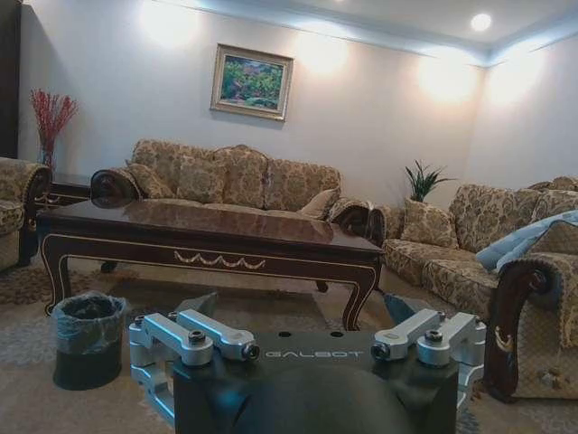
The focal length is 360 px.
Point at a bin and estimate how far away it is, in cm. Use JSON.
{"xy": [87, 339], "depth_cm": 120.6}
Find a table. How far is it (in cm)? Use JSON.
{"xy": [209, 239], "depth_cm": 174.4}
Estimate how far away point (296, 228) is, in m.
2.20
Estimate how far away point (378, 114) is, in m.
3.88
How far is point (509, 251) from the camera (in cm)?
175.5
